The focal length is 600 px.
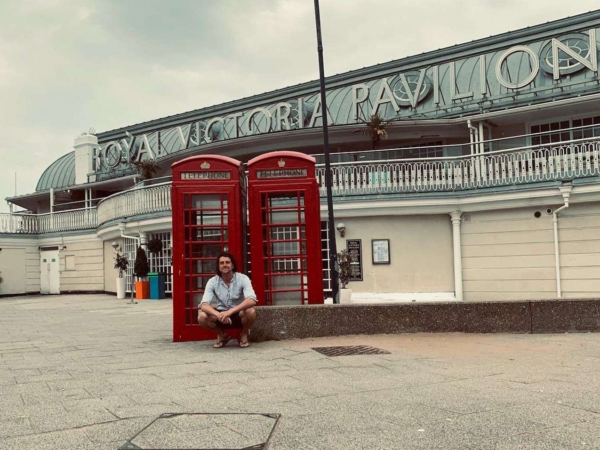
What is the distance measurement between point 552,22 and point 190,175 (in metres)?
17.0

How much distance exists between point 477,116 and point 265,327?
506 inches

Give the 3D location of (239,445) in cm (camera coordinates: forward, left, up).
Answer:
(389, 39, -144)

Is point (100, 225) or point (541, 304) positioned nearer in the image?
point (541, 304)

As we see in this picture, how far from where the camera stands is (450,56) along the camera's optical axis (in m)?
23.0

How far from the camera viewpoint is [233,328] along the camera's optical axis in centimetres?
841

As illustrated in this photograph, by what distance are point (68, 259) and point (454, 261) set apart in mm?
19618

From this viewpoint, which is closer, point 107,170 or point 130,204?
point 130,204

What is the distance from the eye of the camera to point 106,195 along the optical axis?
3191cm

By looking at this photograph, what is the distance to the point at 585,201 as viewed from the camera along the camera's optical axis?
652 inches

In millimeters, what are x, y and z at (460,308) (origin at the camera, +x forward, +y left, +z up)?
(9158, -2460, -1280)

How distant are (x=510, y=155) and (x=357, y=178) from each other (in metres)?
4.55

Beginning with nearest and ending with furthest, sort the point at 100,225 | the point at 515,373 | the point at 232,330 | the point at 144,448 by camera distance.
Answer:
the point at 144,448, the point at 515,373, the point at 232,330, the point at 100,225

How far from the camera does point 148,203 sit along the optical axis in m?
21.9

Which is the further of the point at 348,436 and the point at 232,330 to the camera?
the point at 232,330

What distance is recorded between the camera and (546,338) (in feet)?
28.1

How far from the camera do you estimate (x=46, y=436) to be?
4174mm

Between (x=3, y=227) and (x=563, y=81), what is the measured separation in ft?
84.3

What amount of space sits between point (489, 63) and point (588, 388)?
1827cm

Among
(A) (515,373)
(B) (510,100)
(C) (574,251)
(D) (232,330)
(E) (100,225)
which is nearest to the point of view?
(A) (515,373)

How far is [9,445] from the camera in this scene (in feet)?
13.1

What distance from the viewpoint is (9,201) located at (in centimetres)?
3414

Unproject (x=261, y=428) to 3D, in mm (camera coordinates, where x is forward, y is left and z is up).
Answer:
(4254, 275, -1446)
